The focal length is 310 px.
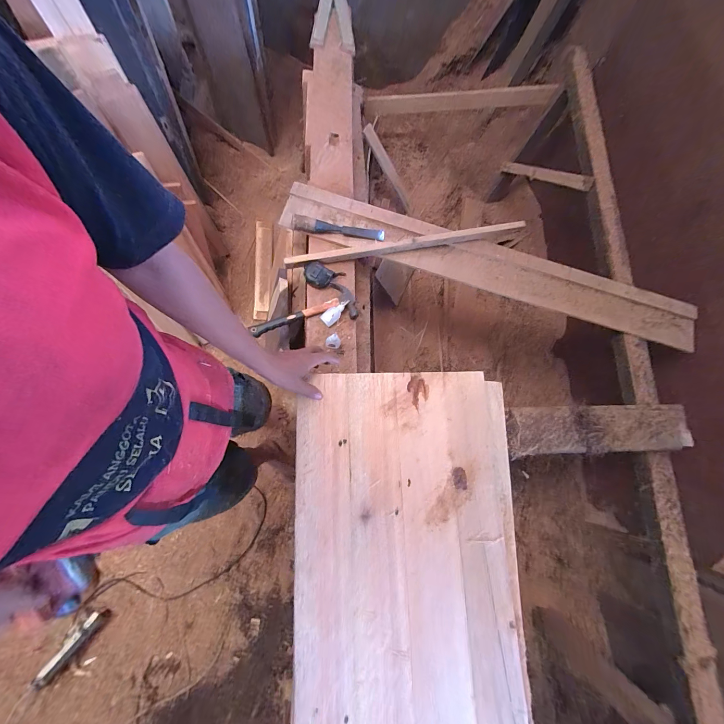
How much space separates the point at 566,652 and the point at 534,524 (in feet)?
1.464

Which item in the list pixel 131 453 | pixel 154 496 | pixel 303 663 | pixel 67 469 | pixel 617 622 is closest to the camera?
pixel 67 469

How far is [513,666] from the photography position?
22.17 inches

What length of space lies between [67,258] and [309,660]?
2.146 feet

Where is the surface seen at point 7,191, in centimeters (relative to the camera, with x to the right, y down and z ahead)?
(-17.8, -8.5, 15.4)

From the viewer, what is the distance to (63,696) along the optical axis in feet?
3.886

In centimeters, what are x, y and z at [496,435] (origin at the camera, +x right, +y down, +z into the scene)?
(29.0, 15.9, 66.4)

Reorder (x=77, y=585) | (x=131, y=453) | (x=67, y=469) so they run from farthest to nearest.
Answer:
(x=77, y=585) > (x=131, y=453) > (x=67, y=469)

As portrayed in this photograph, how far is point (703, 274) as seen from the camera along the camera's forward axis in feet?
3.627

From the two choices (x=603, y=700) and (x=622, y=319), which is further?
(x=603, y=700)

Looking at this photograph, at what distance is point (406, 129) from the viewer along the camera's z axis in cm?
159.5

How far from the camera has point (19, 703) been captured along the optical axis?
3.865 ft

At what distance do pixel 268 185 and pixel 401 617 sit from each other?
186.2 centimetres

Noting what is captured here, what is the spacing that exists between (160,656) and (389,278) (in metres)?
1.780

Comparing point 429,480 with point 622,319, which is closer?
point 429,480

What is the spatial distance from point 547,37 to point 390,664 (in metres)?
2.802

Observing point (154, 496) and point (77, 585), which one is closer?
point (154, 496)

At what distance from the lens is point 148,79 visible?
110.9 centimetres

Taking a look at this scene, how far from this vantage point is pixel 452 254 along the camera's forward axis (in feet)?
2.974

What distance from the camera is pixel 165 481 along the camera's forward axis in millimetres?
383

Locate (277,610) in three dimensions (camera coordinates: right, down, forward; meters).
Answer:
(-0.349, 1.026, 1.271)

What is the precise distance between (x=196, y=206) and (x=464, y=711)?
1690mm

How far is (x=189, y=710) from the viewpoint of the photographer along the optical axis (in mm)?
1214
